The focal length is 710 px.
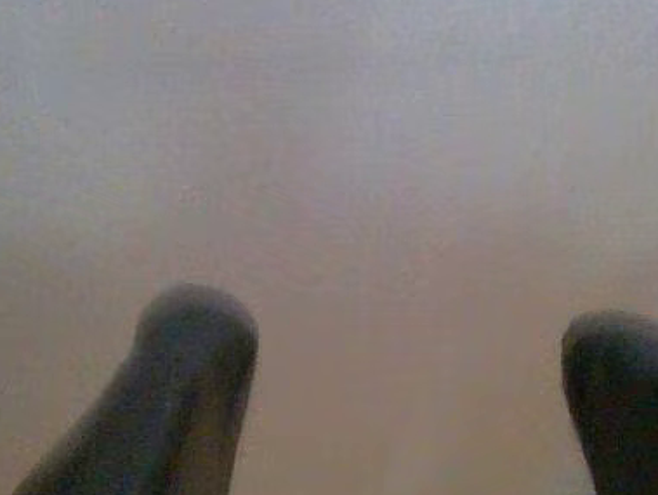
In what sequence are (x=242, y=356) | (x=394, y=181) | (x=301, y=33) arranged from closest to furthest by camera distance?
1. (x=242, y=356)
2. (x=301, y=33)
3. (x=394, y=181)

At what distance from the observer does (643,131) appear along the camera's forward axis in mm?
418

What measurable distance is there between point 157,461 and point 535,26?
0.34 metres

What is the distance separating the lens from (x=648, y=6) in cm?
35.9

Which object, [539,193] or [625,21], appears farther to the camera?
[539,193]

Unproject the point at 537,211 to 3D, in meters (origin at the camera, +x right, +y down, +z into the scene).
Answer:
(0.135, -0.023, 0.455)

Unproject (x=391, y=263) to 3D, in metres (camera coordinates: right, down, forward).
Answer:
(0.042, 0.011, 0.474)

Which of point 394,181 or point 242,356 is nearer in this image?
point 242,356

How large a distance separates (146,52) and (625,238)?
33.6 cm

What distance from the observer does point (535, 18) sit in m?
0.36

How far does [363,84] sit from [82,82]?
141 mm

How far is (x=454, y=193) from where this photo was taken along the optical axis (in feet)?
1.44

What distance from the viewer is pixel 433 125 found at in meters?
0.40

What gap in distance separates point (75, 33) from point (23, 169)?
0.09 meters

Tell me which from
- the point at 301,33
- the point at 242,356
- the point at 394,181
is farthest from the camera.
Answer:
the point at 394,181

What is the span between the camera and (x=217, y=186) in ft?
1.35

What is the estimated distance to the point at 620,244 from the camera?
48.7 cm

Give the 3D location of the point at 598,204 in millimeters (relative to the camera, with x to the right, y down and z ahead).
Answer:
(176, -28, 458)

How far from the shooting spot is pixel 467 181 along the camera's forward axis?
0.43 metres

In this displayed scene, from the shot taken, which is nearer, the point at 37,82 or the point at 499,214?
the point at 37,82

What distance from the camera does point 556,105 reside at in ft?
1.30

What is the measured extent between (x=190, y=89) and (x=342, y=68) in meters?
0.08

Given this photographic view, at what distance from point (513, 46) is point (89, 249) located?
10.67 inches
